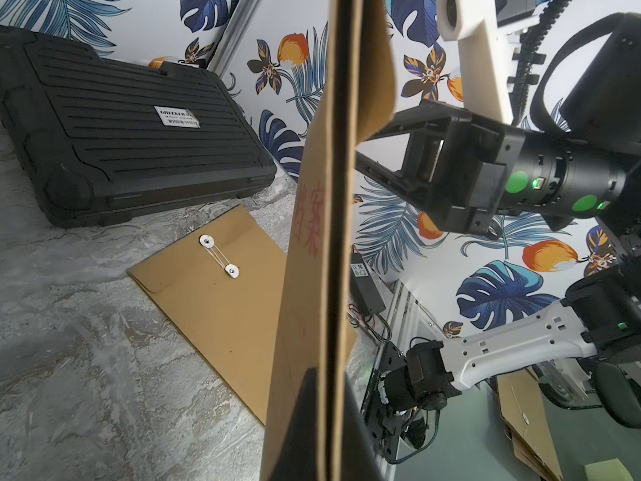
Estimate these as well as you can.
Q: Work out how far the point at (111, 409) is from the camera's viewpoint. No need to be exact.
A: 34 centimetres.
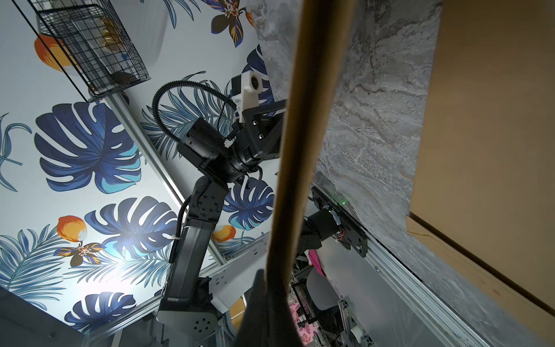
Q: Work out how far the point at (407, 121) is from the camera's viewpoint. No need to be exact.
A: 21 centimetres.
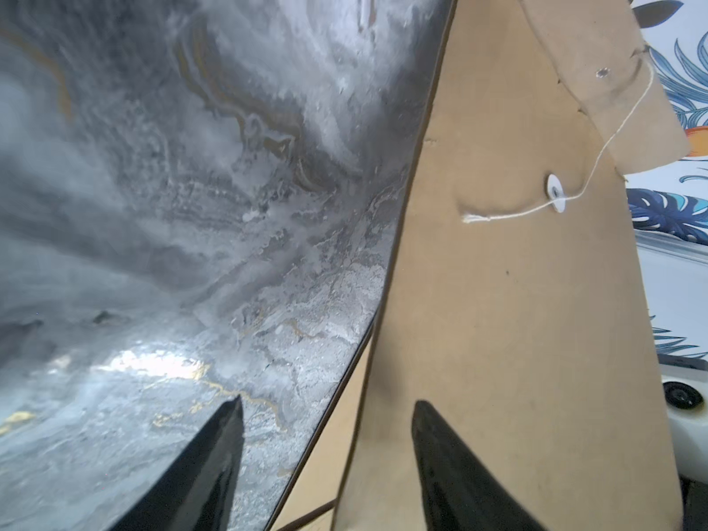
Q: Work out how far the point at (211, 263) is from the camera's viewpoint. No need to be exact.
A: 11 centimetres.
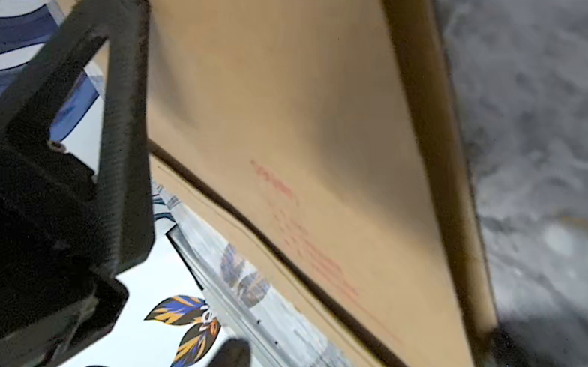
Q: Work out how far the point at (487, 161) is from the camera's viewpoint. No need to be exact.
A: 7 centimetres.
